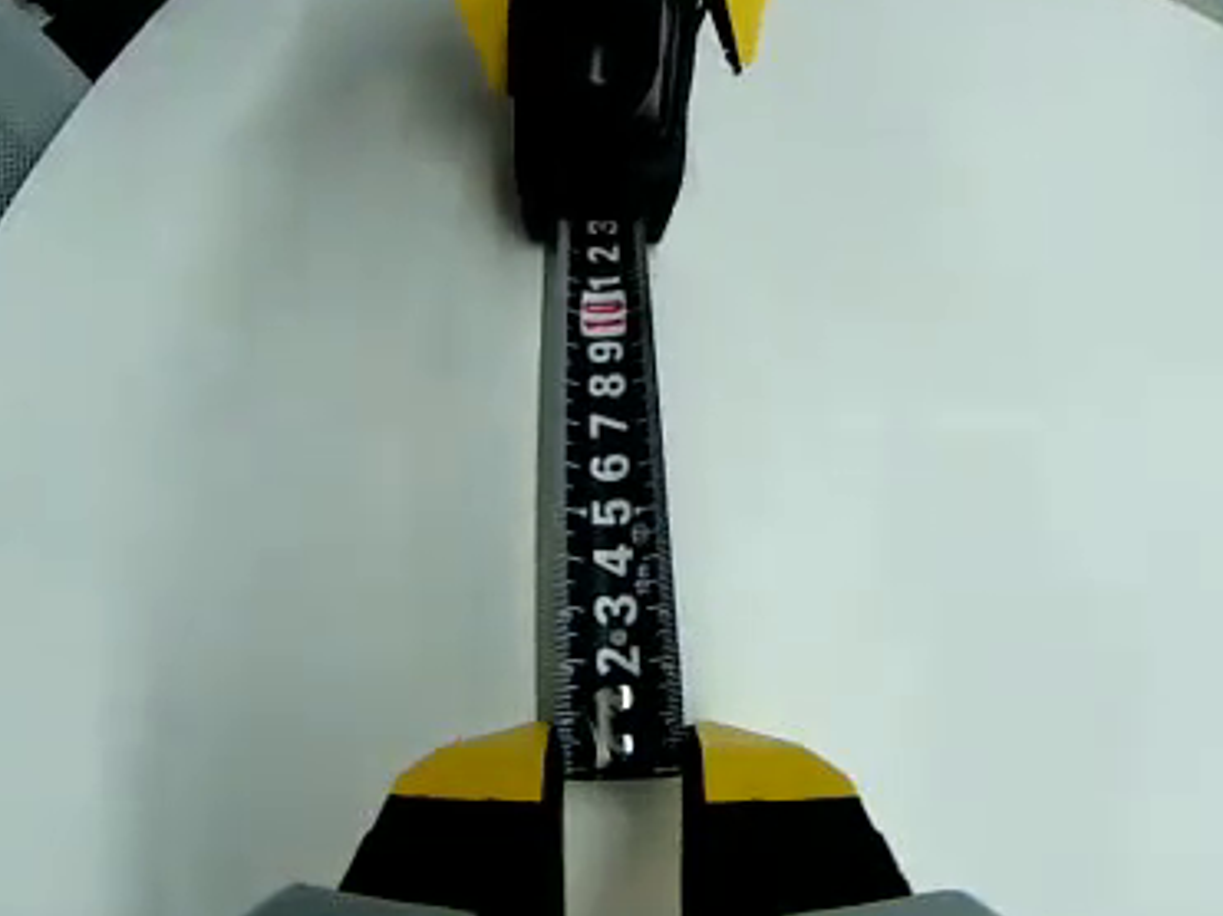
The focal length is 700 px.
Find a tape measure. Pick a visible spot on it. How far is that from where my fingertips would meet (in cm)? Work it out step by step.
Where the fingertips would meet: at (657, 721), depth ~ 12.5 cm
Tape measure: at (614, 677), depth ~ 12.1 cm
Ahead = object depth - fingertip depth = 12.1 - 12.5 = -0.4 cm
Right of the fingertips ~ -0.8 cm
Down from the fingertips ~ -1.1 cm
Straight-line distance = sqrt(ahead**2 + right**2 + down**2) = sqrt((-0.4)**2 + (-0.8)**2 + (-1.1)**2) = 1.4 cm
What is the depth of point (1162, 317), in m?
0.199
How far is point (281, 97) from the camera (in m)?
0.230
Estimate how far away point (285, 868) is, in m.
0.105
